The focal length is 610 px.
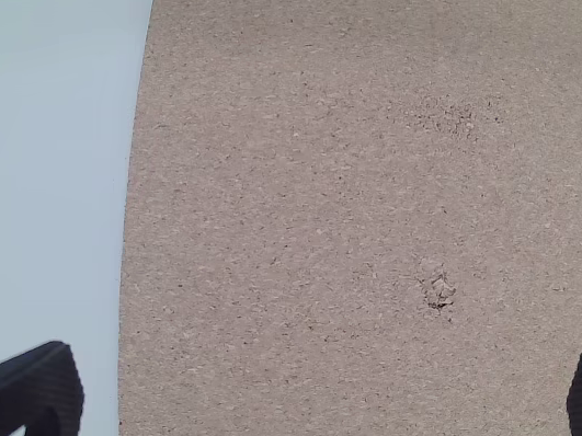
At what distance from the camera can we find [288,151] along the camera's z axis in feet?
0.759

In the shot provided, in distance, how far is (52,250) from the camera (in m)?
0.225

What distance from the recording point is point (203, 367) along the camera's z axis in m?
0.214

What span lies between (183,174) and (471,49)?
13.1 cm

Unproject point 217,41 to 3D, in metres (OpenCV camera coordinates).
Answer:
(-0.031, -0.074, 0.242)

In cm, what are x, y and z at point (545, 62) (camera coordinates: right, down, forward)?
(11.2, -7.0, 24.1)

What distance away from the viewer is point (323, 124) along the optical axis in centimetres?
23.4

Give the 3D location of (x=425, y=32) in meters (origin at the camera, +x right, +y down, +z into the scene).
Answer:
(0.057, -0.080, 0.243)

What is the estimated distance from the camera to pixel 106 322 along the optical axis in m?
0.219

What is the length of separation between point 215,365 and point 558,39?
0.675ft

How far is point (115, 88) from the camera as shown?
0.239 metres

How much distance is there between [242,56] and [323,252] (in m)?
0.087

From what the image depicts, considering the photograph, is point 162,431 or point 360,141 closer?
point 162,431

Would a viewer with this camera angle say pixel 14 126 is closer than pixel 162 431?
No

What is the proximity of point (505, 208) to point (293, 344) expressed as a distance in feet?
0.322

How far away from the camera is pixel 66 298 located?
0.221m

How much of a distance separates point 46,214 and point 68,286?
31mm

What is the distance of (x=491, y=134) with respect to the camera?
23.3 cm

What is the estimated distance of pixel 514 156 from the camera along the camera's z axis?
232 millimetres

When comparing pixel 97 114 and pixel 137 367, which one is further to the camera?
pixel 97 114

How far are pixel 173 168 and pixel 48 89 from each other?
0.073 m
